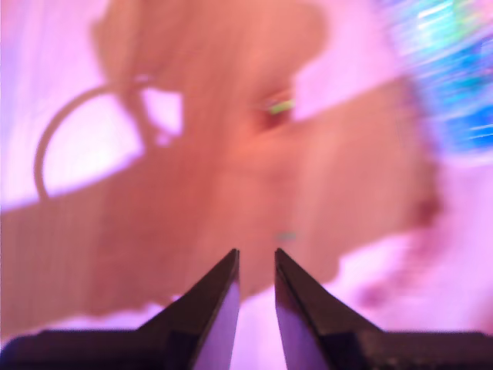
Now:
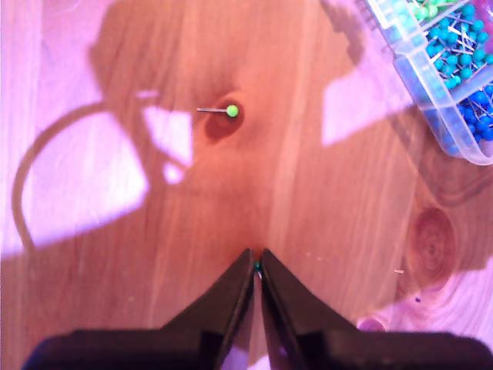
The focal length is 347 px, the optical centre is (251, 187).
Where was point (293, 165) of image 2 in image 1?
[326, 155]
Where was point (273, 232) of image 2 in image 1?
[305, 209]
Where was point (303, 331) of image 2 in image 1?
on the gripper
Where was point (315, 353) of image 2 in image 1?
on the gripper
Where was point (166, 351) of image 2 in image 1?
on the gripper
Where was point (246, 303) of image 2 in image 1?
on the gripper
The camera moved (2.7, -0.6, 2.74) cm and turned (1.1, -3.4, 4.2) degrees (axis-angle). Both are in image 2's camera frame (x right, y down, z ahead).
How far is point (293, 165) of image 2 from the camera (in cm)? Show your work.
In image 1: (326, 155)
Lens distortion: small
With the camera's turn undone = (326, 155) rotated by (-1.1, 3.4, -4.2) degrees = (345, 155)
Shift in x = 345 − 293 = 52 px
Pixels from centre = 345 − 251 = 94 px
Depth = (focal length × move right − pixels from centre × move ahead) ÷ shift = (347 × 2.7 − 94 × 2.74) ÷ 52 = (936.9 − 257.56) ÷ 52 = 679.34 ÷ 52 = 13.1 cm
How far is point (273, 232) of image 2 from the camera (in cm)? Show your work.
In image 1: (305, 209)
Lens distortion: small
With the camera's turn undone = (305, 209) rotated by (-1.1, 3.4, -4.2) degrees = (328, 211)
Shift in x = 328 − 273 = 55 px
Pixels from centre = 328 − 251 = 77 px
Depth = (focal length × move right − pixels from centre × move ahead) ÷ shift = (347 × 2.7 − 77 × 2.74) ÷ 55 = (936.9 − 210.98) ÷ 55 = 725.92 ÷ 55 = 13.2 cm
